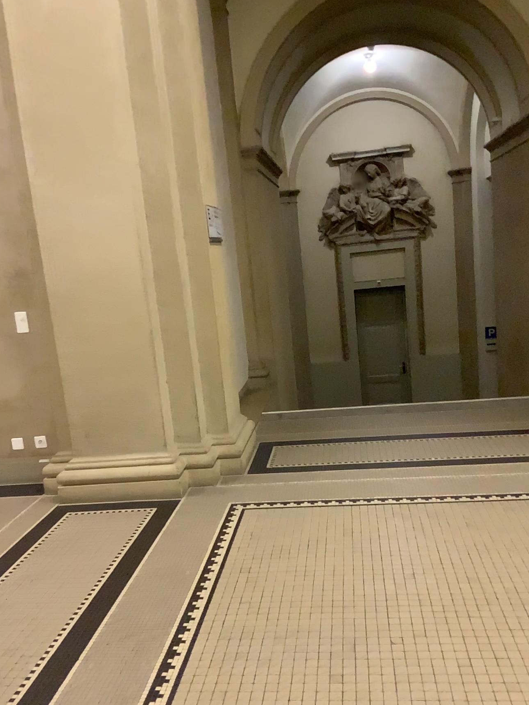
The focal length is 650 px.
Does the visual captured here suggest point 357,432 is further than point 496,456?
Yes

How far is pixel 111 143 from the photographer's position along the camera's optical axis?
12.9ft

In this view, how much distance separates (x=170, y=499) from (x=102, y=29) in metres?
2.85

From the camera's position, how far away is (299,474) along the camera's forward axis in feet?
14.1

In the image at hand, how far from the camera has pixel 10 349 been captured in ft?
15.0

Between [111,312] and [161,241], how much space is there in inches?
21.6

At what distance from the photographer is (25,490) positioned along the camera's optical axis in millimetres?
4611

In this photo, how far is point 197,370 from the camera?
4.42 meters

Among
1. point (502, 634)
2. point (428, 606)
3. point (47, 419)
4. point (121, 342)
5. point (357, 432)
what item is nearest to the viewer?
point (502, 634)

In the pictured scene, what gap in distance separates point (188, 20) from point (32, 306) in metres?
2.13

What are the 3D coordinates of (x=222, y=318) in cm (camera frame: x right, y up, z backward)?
(-30, 25, -474)

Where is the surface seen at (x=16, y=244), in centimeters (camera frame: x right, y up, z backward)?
(-168, 73, -444)

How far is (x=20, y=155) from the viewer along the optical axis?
419cm

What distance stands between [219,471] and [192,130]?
2.27 m

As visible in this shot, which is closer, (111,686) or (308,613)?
(111,686)

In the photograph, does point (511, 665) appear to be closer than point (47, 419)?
Yes

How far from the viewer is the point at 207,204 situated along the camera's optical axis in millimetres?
4547

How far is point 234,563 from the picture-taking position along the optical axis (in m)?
3.14

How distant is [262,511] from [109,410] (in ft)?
3.93

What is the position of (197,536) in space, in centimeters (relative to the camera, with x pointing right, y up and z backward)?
(-36, -99, -348)

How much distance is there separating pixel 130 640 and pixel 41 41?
10.9 feet

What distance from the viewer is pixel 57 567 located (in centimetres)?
327

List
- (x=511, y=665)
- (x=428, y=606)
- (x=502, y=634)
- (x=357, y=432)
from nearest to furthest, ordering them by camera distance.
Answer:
(x=511, y=665) → (x=502, y=634) → (x=428, y=606) → (x=357, y=432)
